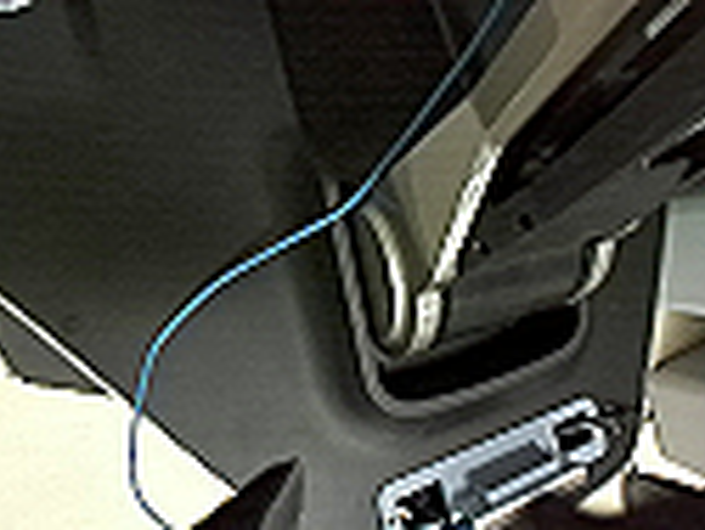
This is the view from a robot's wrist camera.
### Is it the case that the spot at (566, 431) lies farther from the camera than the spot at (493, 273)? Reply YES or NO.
YES

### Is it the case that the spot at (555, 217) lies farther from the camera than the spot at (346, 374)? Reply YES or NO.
NO

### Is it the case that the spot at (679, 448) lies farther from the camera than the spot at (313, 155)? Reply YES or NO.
YES

